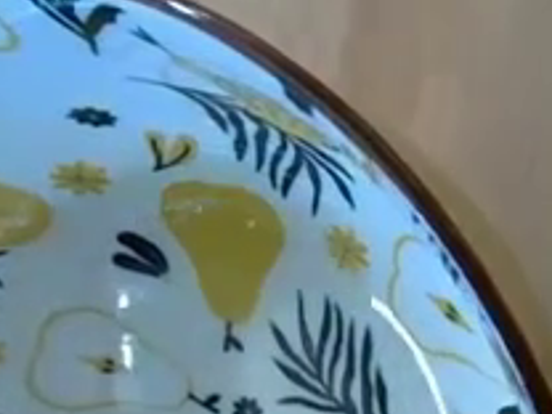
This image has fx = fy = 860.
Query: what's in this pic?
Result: A close-up of a glossy white dish with a brown rim, decorated with yellow pears and dark blue leaves.
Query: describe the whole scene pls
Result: A glazed white dish or bowl fills most of the frame, with its brown rim curving from the top to the lower right. It's painted with yellow pears, small flowers and dark blue leaf sprigs. A plain tan surface shows in the upper right corner.
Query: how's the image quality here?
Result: It's a bit soft and low-res, with bright glare spots on the glossy surface.
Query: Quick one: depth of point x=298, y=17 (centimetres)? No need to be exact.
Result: about 17 cm
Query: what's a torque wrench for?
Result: It tightens bolts or nuts to a specific torque so they aren't too loose or too tight.
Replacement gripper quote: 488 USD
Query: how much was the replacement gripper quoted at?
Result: The replacement gripper was quoted at 488 USD.
